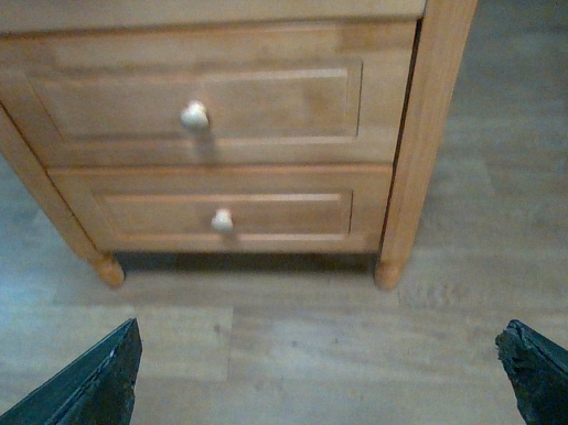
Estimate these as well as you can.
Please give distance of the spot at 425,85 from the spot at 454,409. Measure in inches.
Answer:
~15.6 in
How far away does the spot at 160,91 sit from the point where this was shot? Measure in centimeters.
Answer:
Approximately 39.7 cm.
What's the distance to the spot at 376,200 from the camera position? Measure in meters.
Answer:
I'd estimate 0.493 m.
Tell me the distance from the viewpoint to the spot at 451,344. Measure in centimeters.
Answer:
About 58.9 cm from the camera.
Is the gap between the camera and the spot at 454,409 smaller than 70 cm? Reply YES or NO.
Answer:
YES
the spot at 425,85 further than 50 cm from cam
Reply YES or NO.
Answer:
NO
